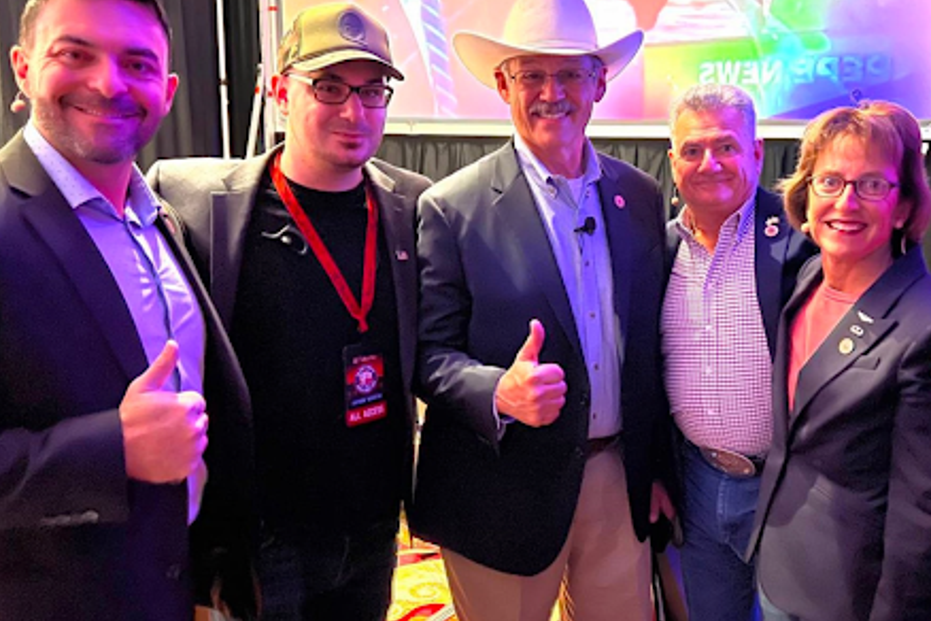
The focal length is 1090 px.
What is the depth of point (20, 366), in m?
1.458
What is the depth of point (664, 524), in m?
2.144
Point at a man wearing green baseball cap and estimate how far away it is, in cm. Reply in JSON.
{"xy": [317, 368], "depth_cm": 191.3}
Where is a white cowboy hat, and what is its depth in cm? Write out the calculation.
Location: (545, 32)
Edges: (453, 41), (640, 30)
Span in pixels = sqrt((640 - 453)**2 + (41 - 30)**2) = 187 px
Actual span ~ 35.5 cm
Depth = focal length * actual span / span in pixels = 1090 * 35.5 / 187 = 206.9 cm
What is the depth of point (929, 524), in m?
1.608
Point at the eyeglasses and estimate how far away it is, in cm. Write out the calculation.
Location: (345, 92)
Edges: (288, 75), (390, 98)
Span in pixels = sqrt((390 - 288)**2 + (98 - 75)**2) = 105 px
Actual span ~ 18.9 cm
Depth = focal length * actual span / span in pixels = 1090 * 18.9 / 105 = 196.2 cm
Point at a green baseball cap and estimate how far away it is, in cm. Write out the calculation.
Location: (334, 39)
Edges: (283, 39), (387, 39)
Span in pixels = 387 - 283 = 104 px
Actual span ~ 18.8 cm
Depth = focal length * actual span / span in pixels = 1090 * 18.8 / 104 = 197.0 cm
